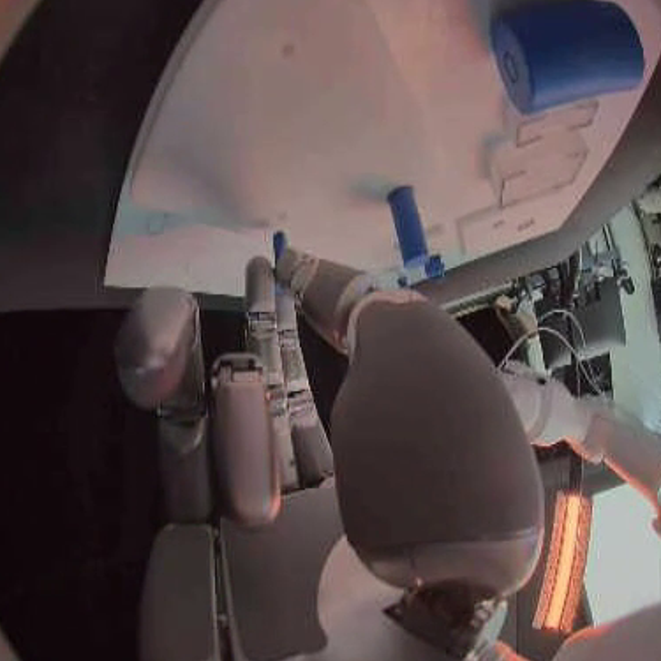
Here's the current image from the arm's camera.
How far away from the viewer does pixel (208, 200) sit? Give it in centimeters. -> It's roughly 12 centimetres from the lens.
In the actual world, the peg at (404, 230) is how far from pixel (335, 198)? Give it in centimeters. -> The distance is about 5 centimetres.
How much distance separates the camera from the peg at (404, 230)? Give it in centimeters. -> About 13 centimetres from the camera.
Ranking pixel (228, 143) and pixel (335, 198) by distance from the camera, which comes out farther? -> Pixel (335, 198) lies farther out.
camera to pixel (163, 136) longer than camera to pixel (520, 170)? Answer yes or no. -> No
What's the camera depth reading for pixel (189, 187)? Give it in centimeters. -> About 10 centimetres.
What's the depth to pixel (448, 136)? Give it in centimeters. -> Estimated at 11 centimetres.
